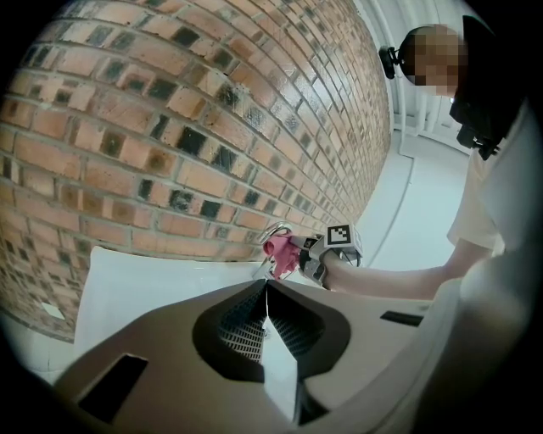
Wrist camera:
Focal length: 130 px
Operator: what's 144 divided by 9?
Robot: 144 divided by 9 is 16.
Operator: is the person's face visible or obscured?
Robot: Obscured, it's pixelated
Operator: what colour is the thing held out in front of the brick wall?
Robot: Pink
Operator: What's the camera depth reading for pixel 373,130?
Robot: 66.6 centimeters
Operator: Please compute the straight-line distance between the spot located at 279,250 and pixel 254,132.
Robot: 33.1 centimeters
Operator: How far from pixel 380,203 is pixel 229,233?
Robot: 170.1 centimeters
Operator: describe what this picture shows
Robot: A fisheye wrist-camera view of a brick wall beside a white surface, with a person in dark clothing whose face is pixelated and an arm with a marker-tagged device near a pink item.
